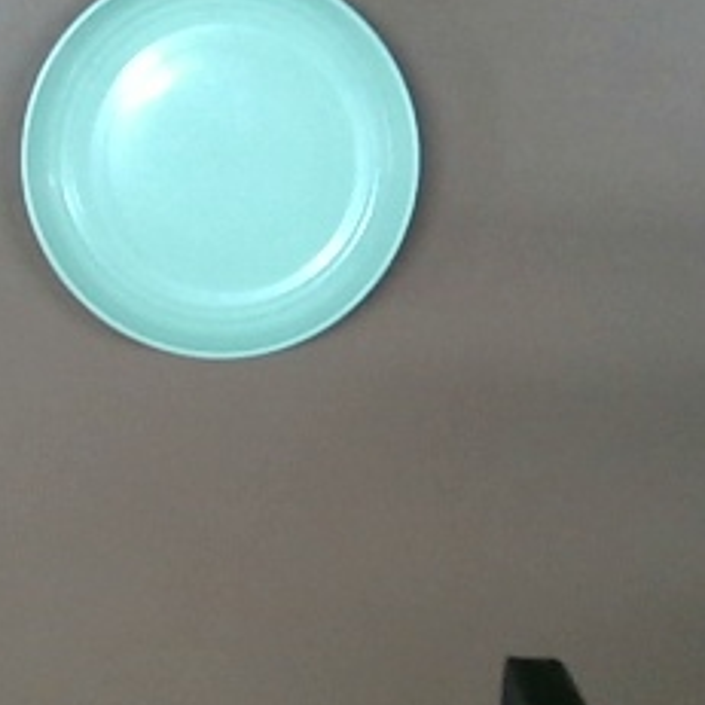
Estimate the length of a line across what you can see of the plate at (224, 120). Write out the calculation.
Physical size ~ 19.8 cm
Edges: (22, 157), (419, 157)
Size in the image = 419 - 22 = 397 px
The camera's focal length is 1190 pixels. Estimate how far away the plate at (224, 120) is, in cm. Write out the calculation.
Depth = focal length * physical size / size in the image = 1190 * 19.8 / 397 = 59.4 cm
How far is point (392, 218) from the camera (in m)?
0.595
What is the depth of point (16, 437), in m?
0.643
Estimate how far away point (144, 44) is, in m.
0.601
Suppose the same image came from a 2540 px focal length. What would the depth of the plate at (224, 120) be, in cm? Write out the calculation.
Depth = focal length * physical size / size in the image = 2540 * 19.8 / 397 = 126.7 cm
